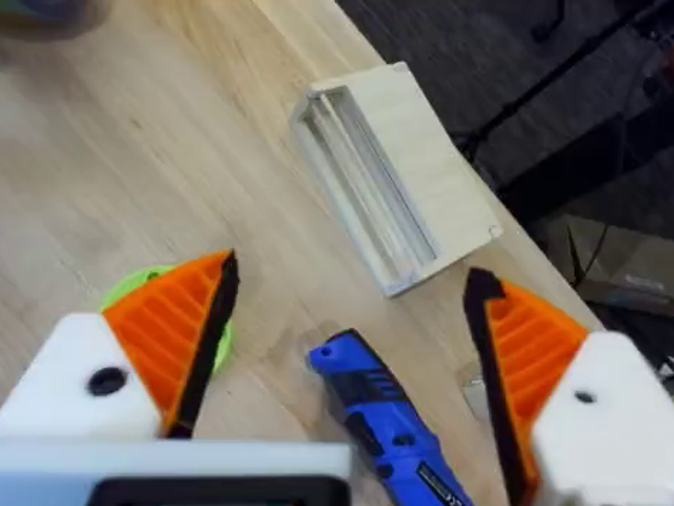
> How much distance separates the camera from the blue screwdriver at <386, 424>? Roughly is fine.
37 cm.
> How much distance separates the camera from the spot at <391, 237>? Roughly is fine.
45 cm.
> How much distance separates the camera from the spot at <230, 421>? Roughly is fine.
37 cm.
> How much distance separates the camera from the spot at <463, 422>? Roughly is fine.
44 cm.
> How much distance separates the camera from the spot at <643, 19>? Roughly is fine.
263 cm.
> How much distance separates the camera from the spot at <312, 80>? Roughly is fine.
50 cm.
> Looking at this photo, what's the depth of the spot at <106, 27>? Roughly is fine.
43 cm.
